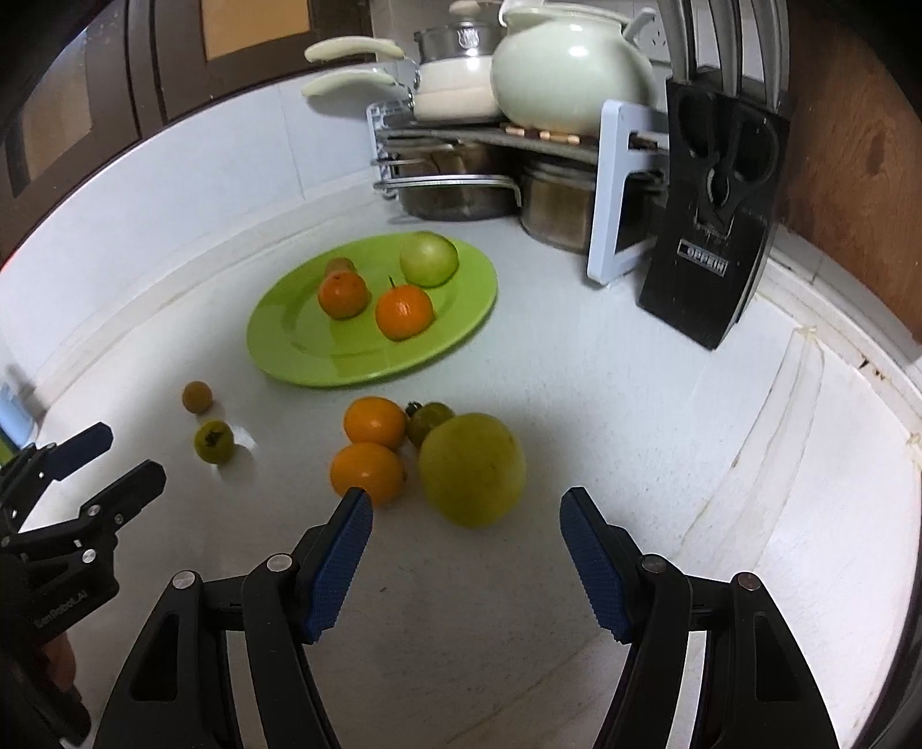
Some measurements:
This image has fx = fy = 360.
The span of the large yellow-green fruit at (472, 461) from edge to edge is 4.7 centimetres.
Measured point to point, the plate at (295, 344) and the black knife block at (706, 266) are 32.3 centimetres apart.
In terms of distance to the camera, between the plate and the large yellow-green fruit at (472, 461) the larger belongs to the plate.
The straight-line distance between the large yellow-green fruit at (472, 461) and the green apple at (427, 256) is 19.4 centimetres.
Of the black knife block and the green apple at (427, 256), the one farther from the camera is the green apple.
